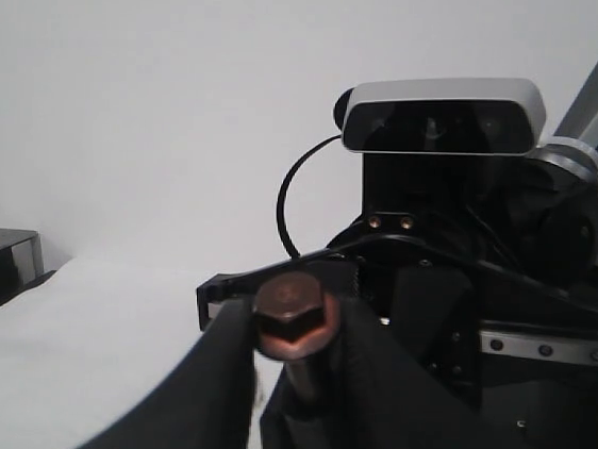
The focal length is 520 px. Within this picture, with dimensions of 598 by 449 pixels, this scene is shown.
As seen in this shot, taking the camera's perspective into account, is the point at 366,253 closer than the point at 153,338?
Yes

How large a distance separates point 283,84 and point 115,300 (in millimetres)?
383

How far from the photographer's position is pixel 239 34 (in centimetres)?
71.7

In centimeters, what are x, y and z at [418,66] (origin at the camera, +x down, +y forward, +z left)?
(-21.0, 69.1, -15.9)

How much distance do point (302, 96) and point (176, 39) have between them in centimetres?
19.8

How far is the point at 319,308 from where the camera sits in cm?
10.3

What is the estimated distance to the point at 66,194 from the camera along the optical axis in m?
0.84

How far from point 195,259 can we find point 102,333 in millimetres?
213

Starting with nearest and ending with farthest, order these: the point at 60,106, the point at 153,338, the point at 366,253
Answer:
the point at 366,253 < the point at 153,338 < the point at 60,106

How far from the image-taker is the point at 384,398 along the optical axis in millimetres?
79

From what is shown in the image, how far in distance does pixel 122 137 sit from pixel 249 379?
749 millimetres

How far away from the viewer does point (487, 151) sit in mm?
197

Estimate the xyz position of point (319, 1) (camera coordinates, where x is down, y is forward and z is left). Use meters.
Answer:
(-0.297, 0.688, -0.028)

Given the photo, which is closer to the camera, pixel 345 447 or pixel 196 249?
pixel 345 447

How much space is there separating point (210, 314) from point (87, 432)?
320mm

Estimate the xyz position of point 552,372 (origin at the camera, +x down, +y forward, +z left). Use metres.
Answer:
(0.049, 0.182, -0.085)

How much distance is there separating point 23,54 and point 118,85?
6.04 inches

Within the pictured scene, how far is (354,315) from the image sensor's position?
4.21 inches

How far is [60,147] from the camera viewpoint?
814 mm

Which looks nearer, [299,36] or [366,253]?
[366,253]

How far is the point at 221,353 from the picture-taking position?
0.301ft

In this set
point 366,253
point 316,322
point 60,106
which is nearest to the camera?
point 316,322

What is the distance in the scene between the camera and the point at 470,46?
2.210 feet
